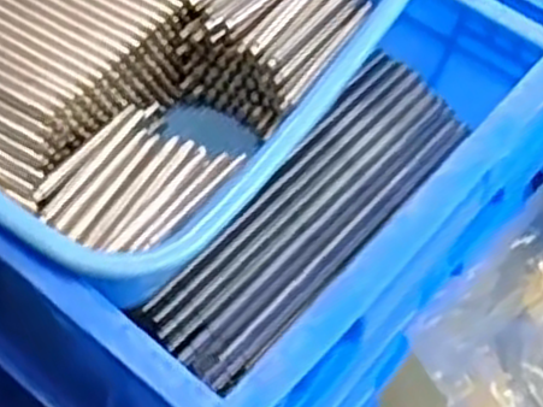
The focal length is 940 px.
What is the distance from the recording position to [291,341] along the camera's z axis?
392 millimetres

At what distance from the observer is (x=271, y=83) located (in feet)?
1.646

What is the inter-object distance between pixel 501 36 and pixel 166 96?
18.9cm

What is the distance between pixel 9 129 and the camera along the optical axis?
1.443ft

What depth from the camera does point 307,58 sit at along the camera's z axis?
0.510 metres

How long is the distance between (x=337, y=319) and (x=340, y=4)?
0.661 feet

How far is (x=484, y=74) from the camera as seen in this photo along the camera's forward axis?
0.564 meters

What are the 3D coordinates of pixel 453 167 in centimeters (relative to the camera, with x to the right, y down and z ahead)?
(8.5, -1.8, 46.7)

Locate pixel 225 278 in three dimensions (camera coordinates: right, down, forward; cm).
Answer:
(-2.3, 3.7, 47.1)

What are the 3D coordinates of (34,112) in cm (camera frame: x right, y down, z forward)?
(-11.3, -4.3, 43.9)

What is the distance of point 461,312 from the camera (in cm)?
93.4

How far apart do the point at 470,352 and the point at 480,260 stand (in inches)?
3.47

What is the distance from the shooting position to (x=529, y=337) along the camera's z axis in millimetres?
983

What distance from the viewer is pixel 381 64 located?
1.886 ft

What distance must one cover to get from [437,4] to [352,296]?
0.709 feet

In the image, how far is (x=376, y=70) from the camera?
57.5 cm
